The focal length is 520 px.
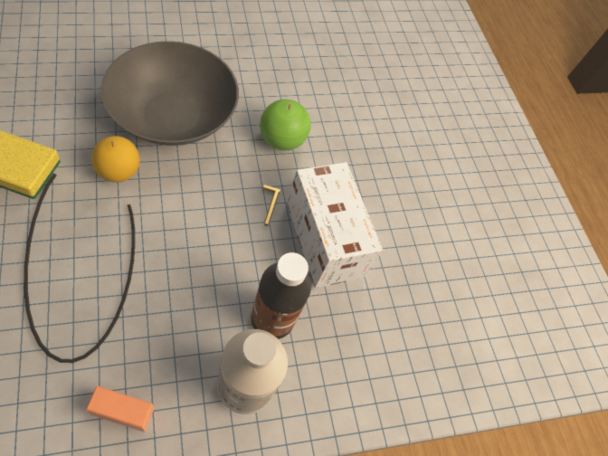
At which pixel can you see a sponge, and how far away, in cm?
(8, 162), 64.6 cm

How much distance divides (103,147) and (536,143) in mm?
664

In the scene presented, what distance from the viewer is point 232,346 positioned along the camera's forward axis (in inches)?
19.79

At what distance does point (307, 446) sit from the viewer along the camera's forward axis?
57.4 cm

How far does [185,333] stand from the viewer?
23.98 inches

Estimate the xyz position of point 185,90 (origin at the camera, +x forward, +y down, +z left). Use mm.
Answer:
(784, -208, 180)

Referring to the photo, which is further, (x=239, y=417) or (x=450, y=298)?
(x=450, y=298)

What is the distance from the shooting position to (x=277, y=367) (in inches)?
19.51

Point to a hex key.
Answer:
(271,204)

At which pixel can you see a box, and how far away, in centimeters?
(332,224), 62.5 centimeters

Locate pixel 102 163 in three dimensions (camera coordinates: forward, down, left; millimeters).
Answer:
(647, -82, 255)

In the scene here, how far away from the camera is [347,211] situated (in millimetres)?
639

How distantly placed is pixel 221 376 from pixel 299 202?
0.804ft

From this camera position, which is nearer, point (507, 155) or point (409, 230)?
point (409, 230)

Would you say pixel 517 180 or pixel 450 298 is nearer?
pixel 450 298

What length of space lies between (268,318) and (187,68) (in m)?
0.423

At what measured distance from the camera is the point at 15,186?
639 millimetres

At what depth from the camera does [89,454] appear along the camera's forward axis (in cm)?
52.8

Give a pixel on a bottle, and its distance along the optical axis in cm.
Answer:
(251, 371), 48.1 cm

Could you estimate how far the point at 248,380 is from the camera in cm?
48.6

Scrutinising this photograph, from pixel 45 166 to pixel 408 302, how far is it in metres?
0.499
